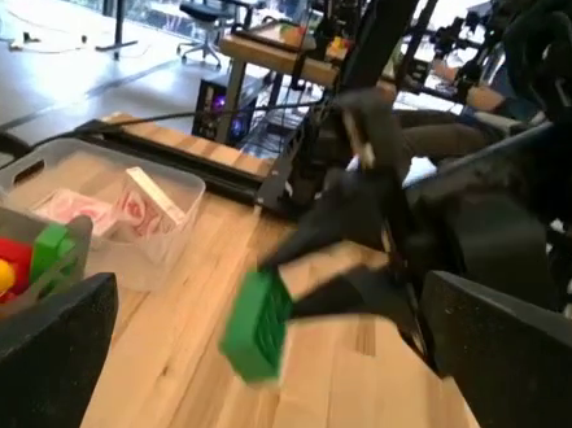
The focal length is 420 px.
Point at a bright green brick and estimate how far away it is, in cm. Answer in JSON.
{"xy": [252, 344], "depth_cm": 21.3}
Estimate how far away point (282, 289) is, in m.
0.259
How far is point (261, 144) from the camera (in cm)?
271.4
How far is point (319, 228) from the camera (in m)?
0.246
